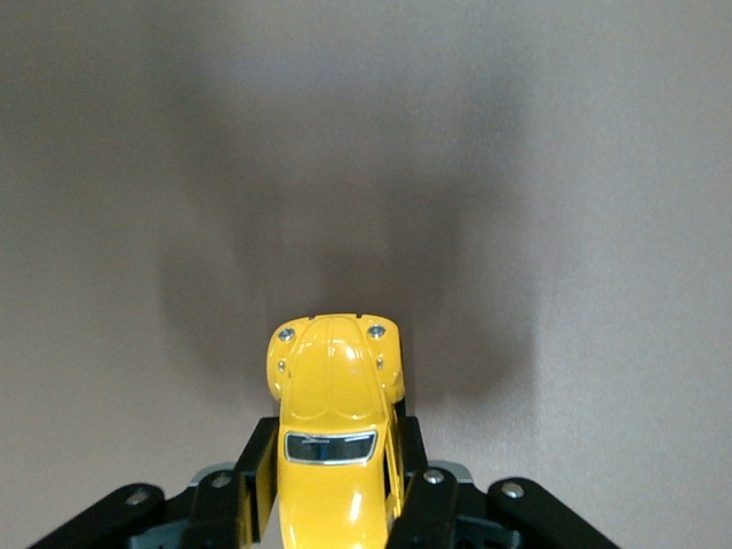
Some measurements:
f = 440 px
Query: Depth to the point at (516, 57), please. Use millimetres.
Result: 147
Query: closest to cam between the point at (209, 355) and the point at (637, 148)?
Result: point at (637, 148)
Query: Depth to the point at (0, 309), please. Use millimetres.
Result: 184
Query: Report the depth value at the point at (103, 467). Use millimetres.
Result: 185
